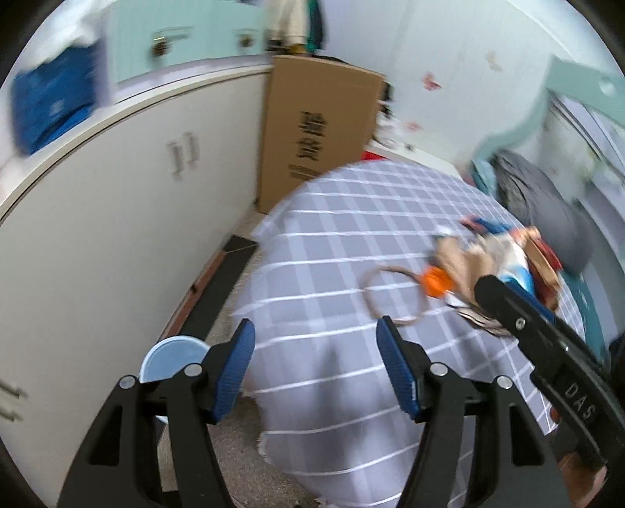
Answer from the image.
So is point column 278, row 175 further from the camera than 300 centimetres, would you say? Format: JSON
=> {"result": false}
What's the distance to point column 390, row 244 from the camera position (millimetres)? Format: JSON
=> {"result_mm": 244}
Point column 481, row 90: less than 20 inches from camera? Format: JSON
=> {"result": false}
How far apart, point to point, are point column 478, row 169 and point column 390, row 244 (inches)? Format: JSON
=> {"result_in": 62.0}
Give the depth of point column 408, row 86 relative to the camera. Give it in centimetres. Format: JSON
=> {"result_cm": 113.3}
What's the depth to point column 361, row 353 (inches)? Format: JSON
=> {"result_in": 6.4}
